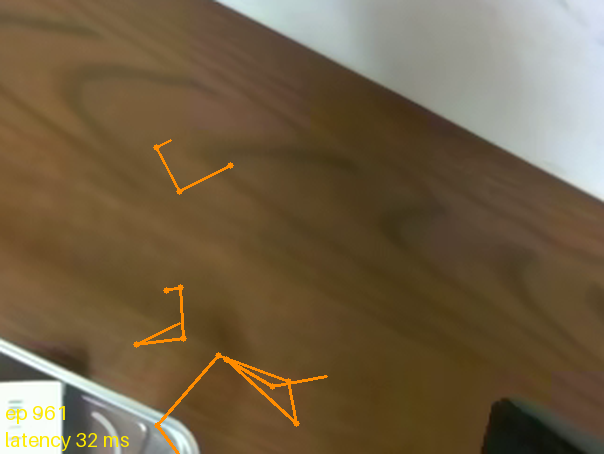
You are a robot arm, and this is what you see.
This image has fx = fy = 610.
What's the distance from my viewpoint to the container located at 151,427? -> 36.4 cm
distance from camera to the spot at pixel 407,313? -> 43.9 cm
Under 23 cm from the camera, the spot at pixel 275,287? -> Nope
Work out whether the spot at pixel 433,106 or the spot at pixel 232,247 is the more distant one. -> The spot at pixel 433,106
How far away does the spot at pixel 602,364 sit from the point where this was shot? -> 48.5 cm
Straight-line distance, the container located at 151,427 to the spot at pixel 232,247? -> 12.4 cm
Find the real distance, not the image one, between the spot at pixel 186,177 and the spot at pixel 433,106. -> 18.9 cm
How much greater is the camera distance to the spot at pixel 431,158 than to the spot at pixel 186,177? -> 6.7 cm
